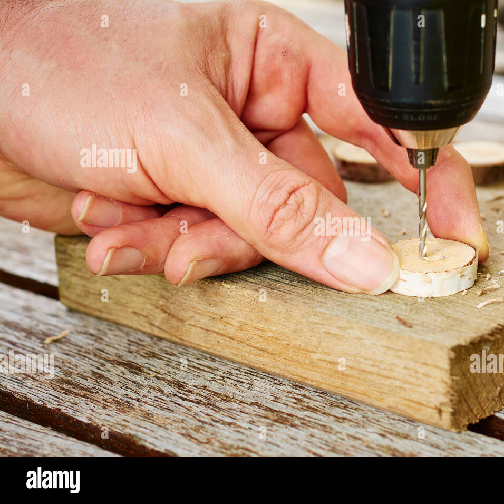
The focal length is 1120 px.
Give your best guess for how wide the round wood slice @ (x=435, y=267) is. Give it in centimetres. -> I'd estimate 2.1 centimetres.
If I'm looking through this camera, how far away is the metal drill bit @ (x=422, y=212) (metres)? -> 0.311 metres, roughly.
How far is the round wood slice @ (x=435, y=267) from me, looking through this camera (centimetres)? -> Approximately 30.5 centimetres.
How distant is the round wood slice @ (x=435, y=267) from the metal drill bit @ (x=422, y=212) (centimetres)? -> I get 1.7 centimetres.
